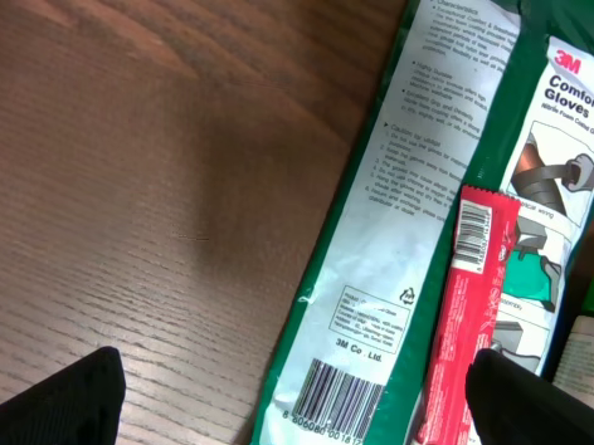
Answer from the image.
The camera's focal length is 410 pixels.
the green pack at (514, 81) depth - 200 mm
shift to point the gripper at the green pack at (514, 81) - 110 mm right, 49 mm up
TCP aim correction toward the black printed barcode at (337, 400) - 22 mm right, 86 mm down
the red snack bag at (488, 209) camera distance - 196 mm
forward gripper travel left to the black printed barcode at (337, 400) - 66 mm
